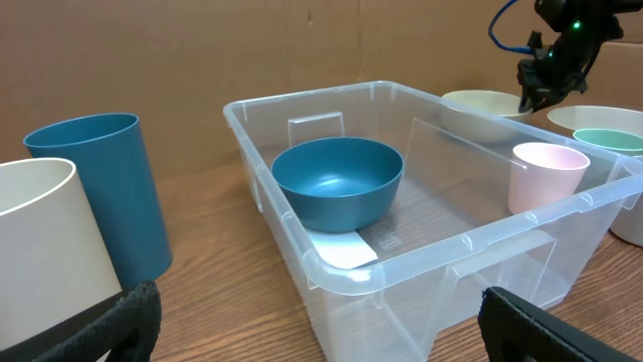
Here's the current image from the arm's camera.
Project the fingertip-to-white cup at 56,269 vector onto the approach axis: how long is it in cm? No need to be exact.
9
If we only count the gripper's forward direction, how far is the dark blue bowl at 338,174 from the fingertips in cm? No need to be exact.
37
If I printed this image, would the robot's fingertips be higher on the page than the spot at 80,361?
yes
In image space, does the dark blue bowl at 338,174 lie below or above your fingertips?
above
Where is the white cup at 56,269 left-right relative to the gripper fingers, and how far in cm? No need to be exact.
17 left
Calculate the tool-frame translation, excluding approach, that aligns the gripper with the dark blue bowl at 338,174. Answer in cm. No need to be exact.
2 right, 13 down
